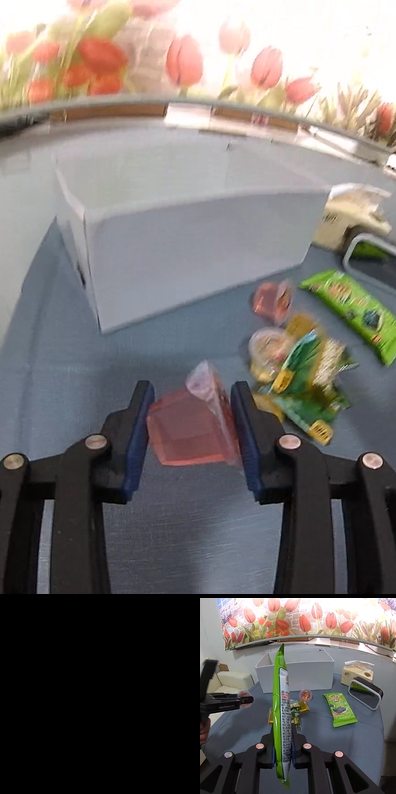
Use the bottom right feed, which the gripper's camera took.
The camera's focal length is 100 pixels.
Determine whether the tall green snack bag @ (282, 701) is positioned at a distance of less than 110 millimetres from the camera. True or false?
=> true
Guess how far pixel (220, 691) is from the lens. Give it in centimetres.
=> approximately 94.1 centimetres
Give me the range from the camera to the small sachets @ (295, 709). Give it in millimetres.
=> approximately 278 millimetres
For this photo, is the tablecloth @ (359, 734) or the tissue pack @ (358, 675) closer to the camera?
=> the tablecloth
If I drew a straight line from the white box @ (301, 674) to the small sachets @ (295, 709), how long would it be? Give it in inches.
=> approximately 5.7 inches
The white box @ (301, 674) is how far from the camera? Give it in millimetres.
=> approximately 365 millimetres
